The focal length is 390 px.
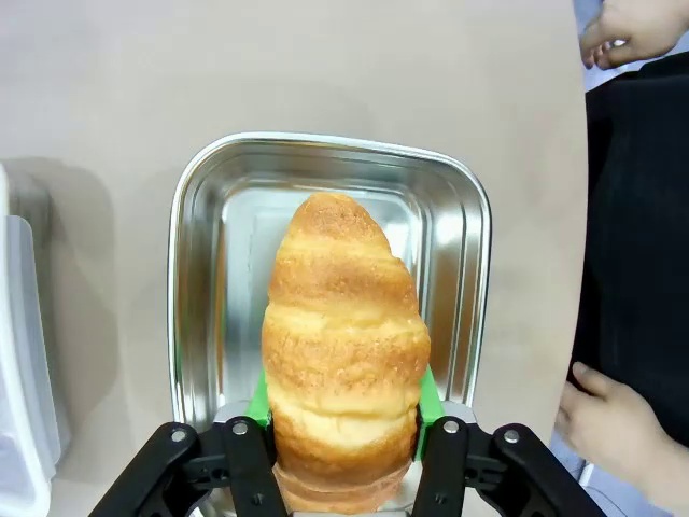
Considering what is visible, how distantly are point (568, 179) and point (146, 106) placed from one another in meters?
0.256

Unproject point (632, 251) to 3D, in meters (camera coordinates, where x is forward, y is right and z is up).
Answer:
(0.248, 0.225, 0.012)

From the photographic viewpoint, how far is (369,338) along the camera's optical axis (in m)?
0.102

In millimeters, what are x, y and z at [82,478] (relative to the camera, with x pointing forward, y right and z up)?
(182, -169, -136)

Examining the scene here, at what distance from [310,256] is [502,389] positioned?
183mm

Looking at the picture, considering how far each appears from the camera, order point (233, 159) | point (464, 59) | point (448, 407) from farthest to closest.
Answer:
point (464, 59) > point (233, 159) > point (448, 407)

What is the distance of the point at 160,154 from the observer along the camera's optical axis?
17.7 centimetres

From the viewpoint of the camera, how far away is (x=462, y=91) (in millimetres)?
204

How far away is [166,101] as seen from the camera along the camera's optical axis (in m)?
0.175

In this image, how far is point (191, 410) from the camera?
0.147 meters

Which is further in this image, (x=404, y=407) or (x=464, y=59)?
(x=464, y=59)

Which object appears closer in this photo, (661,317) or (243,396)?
(243,396)

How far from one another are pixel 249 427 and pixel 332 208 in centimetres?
6.7

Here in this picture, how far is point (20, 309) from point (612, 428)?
1.327ft

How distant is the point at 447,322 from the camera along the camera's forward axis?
18.1 centimetres

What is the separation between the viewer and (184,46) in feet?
0.567

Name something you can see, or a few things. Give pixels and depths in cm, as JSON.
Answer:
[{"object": "golden croissant-shaped bread", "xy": [342, 345], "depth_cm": 9.9}]

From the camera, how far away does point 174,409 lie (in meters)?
0.137
